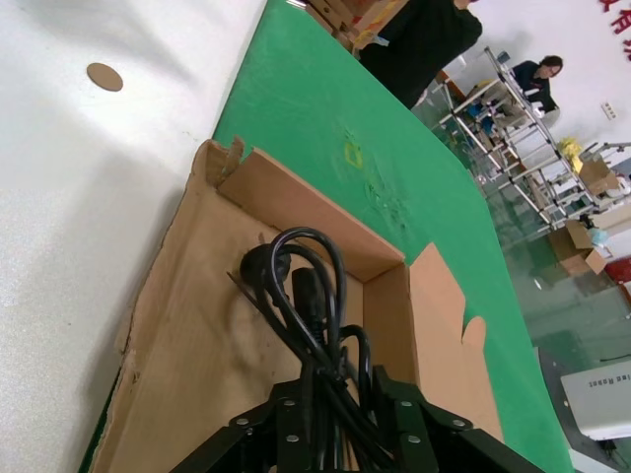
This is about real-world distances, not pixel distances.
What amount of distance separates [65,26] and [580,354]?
4218mm

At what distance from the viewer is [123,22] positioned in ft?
1.107

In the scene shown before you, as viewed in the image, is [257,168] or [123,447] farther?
[257,168]

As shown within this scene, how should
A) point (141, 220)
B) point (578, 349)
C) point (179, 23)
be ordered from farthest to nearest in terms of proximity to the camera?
point (578, 349) → point (179, 23) → point (141, 220)

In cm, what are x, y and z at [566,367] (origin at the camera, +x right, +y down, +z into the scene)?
(142.6, 73.5, 219.0)

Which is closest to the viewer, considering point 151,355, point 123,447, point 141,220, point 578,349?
point 123,447

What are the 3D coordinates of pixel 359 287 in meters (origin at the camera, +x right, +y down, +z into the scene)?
(0.041, 0.047, 0.378)

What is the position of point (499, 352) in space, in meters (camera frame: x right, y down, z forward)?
(0.249, 0.156, 0.527)

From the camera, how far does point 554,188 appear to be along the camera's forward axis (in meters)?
4.774

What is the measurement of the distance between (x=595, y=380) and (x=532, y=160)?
3342 mm

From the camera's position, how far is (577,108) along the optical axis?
15.407ft

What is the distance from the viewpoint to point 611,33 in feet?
13.953

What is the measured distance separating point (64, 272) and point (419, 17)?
2075mm

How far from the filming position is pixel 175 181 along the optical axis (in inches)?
11.48

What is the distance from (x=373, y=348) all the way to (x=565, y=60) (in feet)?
17.898

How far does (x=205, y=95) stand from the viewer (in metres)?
0.368

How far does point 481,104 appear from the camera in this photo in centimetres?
430.8

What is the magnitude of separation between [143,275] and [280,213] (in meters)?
0.118

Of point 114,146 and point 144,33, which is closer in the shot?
point 114,146

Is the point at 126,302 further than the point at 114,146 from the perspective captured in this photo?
No

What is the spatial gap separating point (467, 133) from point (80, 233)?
4665mm

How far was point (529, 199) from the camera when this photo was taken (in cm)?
480.4

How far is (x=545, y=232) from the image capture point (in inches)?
189.72
